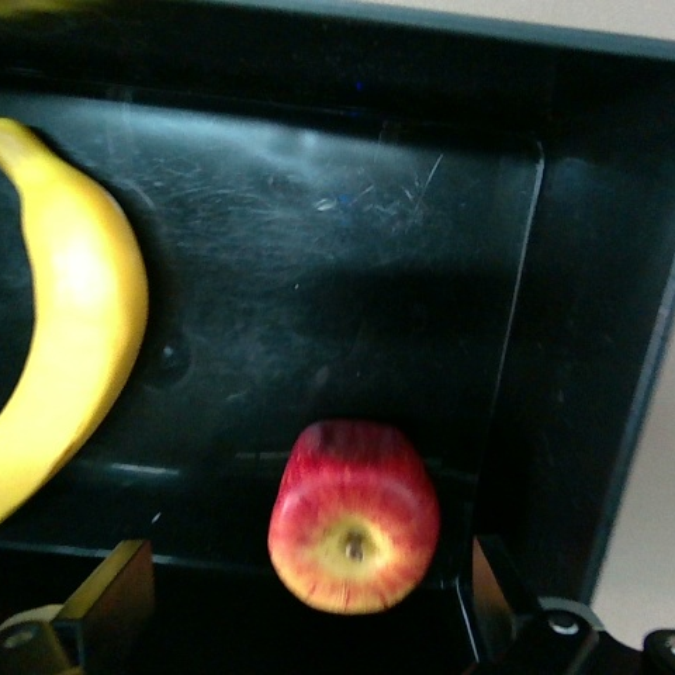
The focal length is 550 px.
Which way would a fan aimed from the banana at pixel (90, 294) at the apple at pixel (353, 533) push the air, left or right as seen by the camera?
right
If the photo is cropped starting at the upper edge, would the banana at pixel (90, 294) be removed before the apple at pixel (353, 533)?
yes
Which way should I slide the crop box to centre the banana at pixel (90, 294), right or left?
left
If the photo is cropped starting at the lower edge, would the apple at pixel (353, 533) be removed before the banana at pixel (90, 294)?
yes
